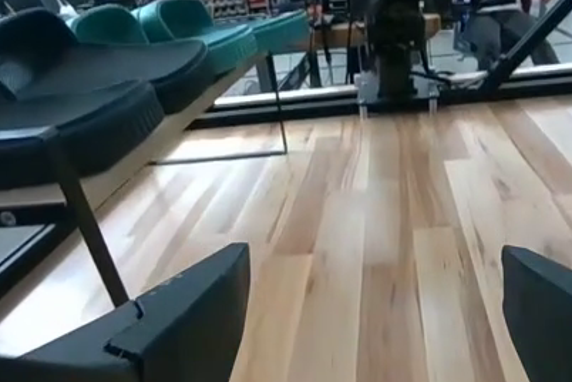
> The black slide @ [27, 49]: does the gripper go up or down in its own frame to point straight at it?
Up
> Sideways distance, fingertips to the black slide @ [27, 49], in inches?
Left 9.6 inches
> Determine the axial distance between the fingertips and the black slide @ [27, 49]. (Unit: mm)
255 millimeters
